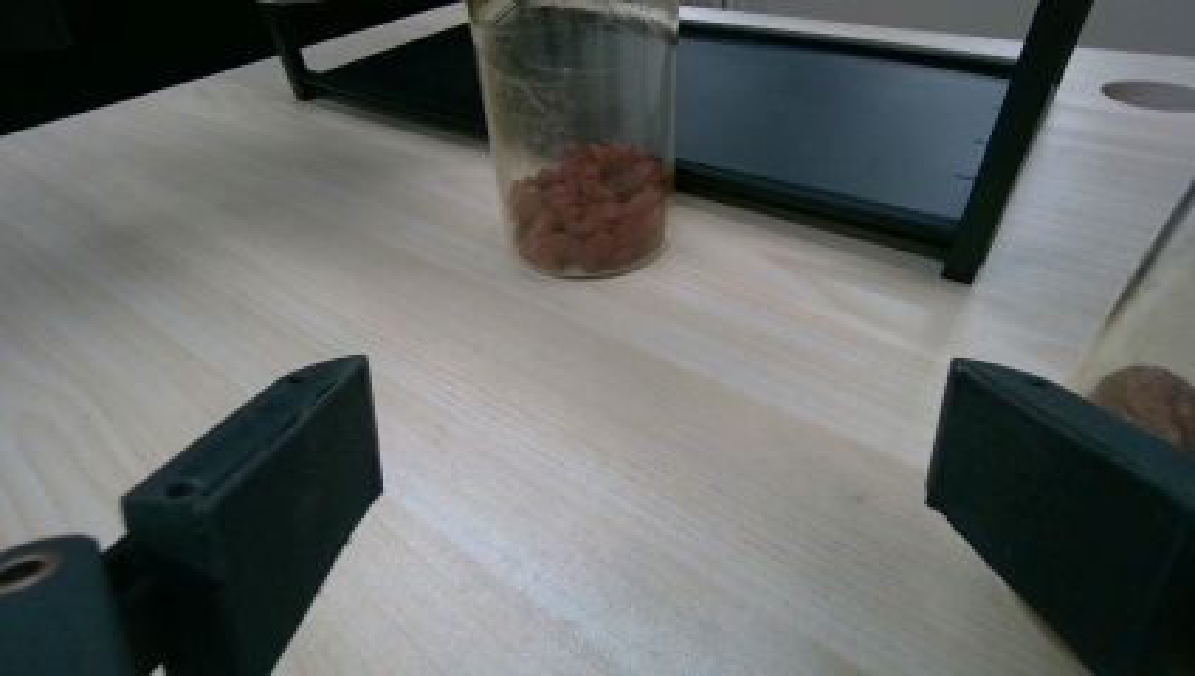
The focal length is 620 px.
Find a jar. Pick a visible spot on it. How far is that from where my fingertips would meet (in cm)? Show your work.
Where the fingertips would meet: pixel (645, 374), depth ≈ 11.2 cm
Jar: pixel (573, 57), depth ≈ 18.0 cm
Forward = object depth - fingertip depth = 18.0 - 11.2 = 6.8 cm
Right of the fingertips ≈ -1.6 cm
Down from the fingertips ≈ -8.9 cm
Total distance = sqrt(forward^2 + right^2 + down^2) = sqrt(6.8^2 + (-1.6)^2 + (-8.9)^2) = 11.3 cm
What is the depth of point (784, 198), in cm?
23.6
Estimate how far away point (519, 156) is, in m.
0.201
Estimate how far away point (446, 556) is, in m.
0.140
